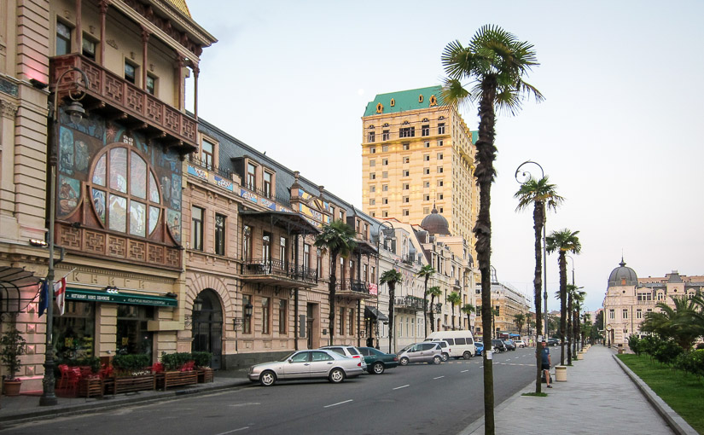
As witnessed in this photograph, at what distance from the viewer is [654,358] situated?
46.8 meters

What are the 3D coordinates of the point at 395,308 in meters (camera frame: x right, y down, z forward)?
(4.19, 8.74, 67.38)

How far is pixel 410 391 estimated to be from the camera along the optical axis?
25.2 meters

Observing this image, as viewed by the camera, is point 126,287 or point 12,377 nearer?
point 12,377

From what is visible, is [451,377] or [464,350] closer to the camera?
[451,377]

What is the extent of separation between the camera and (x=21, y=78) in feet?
73.3

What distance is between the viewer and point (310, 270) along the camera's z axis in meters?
44.0

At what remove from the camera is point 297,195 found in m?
44.4

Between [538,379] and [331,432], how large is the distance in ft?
36.9

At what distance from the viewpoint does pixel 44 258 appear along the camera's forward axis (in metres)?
22.2

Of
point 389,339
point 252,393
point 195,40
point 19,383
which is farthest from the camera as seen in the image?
point 389,339

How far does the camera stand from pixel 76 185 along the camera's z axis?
24188mm

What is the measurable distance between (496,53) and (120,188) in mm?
17019

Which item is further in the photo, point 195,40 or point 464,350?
point 464,350

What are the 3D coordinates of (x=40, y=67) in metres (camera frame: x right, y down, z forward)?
(-10.28, -4.94, 23.12)

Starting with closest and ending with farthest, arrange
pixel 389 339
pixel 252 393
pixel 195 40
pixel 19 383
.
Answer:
pixel 19 383 < pixel 252 393 < pixel 195 40 < pixel 389 339

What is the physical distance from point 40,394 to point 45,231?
5.11 m

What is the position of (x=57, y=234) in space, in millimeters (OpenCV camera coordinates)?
(-9659, 574, 22984)

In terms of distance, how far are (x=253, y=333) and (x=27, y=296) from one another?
58.7 feet

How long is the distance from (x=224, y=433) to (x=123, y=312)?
46.5 feet

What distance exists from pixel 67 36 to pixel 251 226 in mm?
16027

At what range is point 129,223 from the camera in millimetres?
27094

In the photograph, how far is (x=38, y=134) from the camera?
22.9 metres
